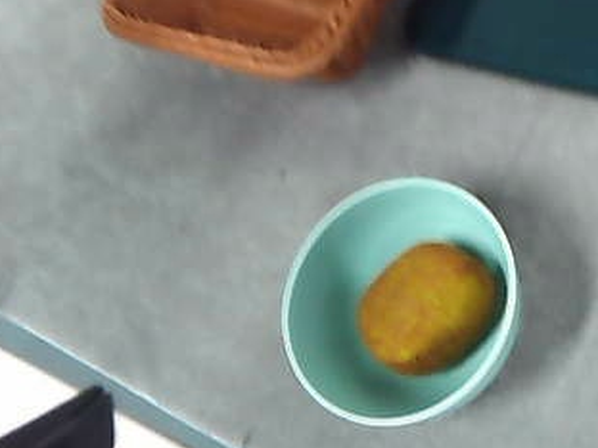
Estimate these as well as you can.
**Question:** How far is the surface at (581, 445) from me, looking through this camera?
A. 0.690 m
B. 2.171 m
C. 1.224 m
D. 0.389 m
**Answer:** D.

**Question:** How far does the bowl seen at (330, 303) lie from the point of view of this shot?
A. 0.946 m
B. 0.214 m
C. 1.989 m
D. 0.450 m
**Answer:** D.

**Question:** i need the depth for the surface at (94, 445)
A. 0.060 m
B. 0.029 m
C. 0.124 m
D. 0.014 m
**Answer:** C.

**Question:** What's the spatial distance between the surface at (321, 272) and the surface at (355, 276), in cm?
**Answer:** 2.1 cm

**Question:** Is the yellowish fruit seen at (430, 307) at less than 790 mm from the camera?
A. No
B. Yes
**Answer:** B.

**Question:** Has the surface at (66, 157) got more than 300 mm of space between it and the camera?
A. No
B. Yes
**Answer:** B.

